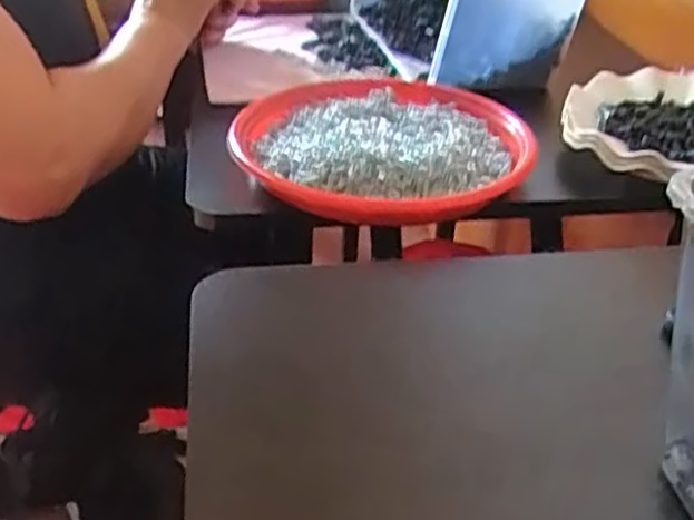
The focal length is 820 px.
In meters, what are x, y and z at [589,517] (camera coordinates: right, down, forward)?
(0.116, 0.123, 0.388)

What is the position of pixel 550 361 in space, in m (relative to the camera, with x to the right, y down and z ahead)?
(0.115, 0.057, 0.461)

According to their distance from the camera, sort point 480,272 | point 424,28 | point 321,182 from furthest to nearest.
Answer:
point 424,28
point 321,182
point 480,272

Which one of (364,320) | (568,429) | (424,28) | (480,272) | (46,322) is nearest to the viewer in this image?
(568,429)

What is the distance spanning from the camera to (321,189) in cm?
60.3

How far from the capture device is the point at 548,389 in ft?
1.45

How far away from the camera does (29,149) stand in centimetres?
61.3

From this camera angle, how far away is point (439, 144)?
65.2cm

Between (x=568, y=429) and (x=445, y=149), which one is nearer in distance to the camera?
(x=568, y=429)

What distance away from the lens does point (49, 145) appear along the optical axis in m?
0.61

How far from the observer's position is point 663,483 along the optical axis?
39.3cm

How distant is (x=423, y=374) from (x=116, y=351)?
1.059ft

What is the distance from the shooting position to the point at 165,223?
61.4cm

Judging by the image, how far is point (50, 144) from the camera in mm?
616

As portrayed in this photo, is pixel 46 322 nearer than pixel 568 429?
No

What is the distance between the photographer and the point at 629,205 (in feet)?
2.12

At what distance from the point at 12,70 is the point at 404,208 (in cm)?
31.4

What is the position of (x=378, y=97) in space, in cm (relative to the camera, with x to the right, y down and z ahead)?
(2.9, -15.1, 75.9)

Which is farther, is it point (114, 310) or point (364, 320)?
point (114, 310)

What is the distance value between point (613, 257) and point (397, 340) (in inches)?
7.09

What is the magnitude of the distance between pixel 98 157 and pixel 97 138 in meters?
0.02

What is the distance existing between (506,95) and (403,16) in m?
0.22

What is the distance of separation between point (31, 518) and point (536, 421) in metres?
0.43
